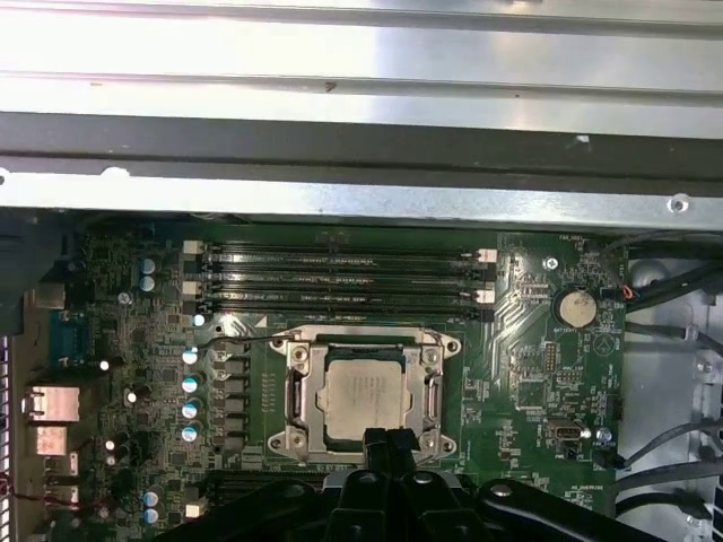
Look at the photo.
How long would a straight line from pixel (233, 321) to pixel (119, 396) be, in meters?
0.076 m.
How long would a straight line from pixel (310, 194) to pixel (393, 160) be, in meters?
0.018 m.
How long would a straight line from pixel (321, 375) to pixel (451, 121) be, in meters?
0.167 m.
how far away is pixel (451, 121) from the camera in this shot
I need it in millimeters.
268 mm.
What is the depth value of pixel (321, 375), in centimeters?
23.7 cm.
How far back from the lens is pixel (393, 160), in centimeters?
9.0 cm.
